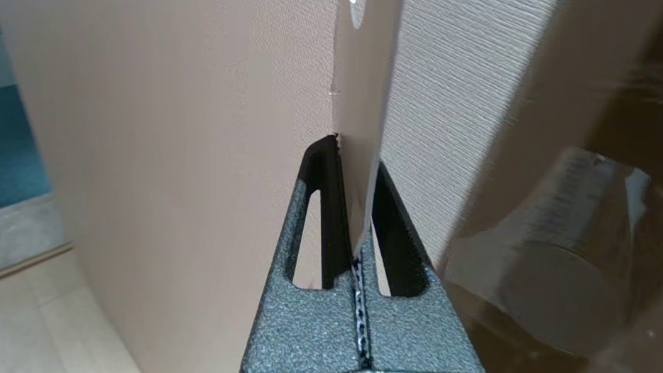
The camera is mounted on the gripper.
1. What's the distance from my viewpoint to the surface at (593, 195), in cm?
Approximately 12.0 cm.
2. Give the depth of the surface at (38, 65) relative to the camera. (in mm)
Somewhere near 613 mm.
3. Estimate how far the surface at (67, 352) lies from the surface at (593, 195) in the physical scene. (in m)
Roughly 1.136 m in a straight line.
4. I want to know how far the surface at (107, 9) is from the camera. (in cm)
Around 35.3 cm.
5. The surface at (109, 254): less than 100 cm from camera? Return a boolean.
true
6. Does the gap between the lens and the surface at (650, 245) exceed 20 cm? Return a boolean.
false
